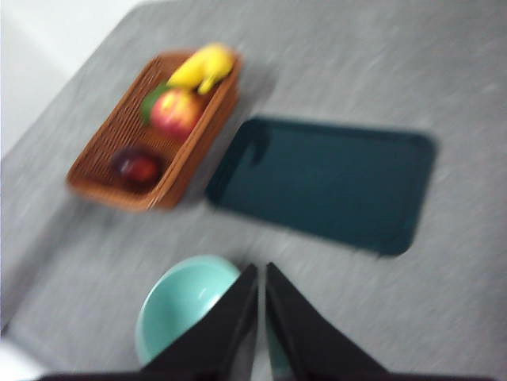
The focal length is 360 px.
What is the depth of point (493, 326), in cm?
30.3
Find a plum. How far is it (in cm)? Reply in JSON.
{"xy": [136, 167], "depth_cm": 50.0}
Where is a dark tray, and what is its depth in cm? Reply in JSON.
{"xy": [325, 182], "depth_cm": 43.3}
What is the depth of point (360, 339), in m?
0.34
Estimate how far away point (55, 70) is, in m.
0.80
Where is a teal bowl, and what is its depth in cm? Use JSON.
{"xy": [178, 305], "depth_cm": 39.2}
